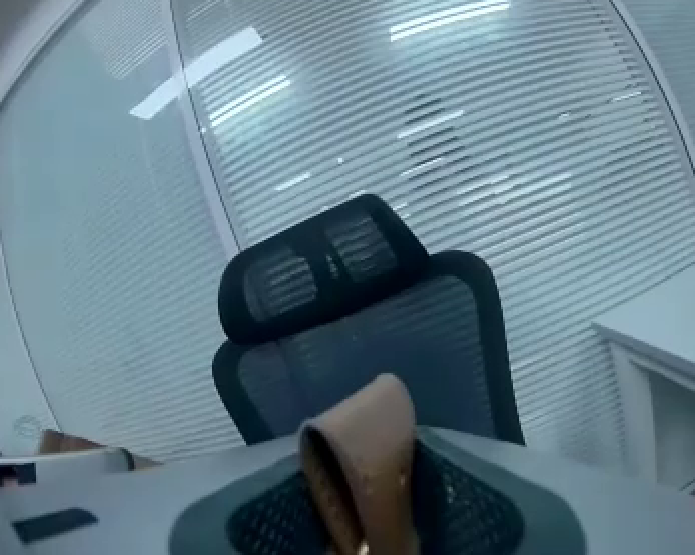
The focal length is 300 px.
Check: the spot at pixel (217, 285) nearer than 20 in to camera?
No.
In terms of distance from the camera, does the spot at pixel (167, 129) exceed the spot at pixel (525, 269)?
Yes.
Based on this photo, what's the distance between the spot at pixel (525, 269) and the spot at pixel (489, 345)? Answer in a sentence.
In the real scene, the spot at pixel (525, 269) and the spot at pixel (489, 345) are separated by 8.5 in, point to point.
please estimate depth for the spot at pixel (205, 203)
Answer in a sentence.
Relative to the camera, the spot at pixel (205, 203) sits at a depth of 26.4 in.
